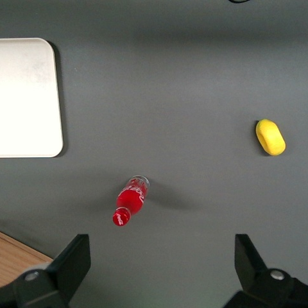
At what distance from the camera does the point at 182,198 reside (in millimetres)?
610

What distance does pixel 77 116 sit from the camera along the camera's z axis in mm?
598

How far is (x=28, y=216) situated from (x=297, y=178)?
27.02 inches

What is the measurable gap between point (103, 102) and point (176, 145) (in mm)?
196

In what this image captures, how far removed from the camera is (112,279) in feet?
2.21

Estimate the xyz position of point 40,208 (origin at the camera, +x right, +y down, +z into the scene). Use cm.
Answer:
(-28.7, 14.0, 65.3)

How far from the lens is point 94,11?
55.0cm

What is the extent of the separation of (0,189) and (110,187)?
281mm

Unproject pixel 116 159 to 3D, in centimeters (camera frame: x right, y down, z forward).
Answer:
(-8.9, 1.3, 60.8)

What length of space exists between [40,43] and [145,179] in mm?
390

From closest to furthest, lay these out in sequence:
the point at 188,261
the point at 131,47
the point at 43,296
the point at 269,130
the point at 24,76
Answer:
the point at 43,296
the point at 269,130
the point at 131,47
the point at 24,76
the point at 188,261

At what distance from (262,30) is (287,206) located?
0.42 m

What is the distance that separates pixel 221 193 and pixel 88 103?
0.39 metres

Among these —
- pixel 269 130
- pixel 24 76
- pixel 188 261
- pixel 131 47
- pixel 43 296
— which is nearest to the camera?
pixel 43 296

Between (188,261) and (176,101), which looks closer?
(176,101)

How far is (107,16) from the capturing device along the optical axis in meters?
0.55

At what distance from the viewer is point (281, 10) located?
50.8 cm

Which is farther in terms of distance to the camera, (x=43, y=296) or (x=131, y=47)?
(x=131, y=47)

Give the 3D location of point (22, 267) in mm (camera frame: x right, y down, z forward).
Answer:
(-312, 269, 610)

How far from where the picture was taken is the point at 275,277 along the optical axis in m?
0.09

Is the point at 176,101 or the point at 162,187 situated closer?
the point at 176,101

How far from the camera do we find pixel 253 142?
0.57 m

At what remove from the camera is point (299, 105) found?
0.54 m
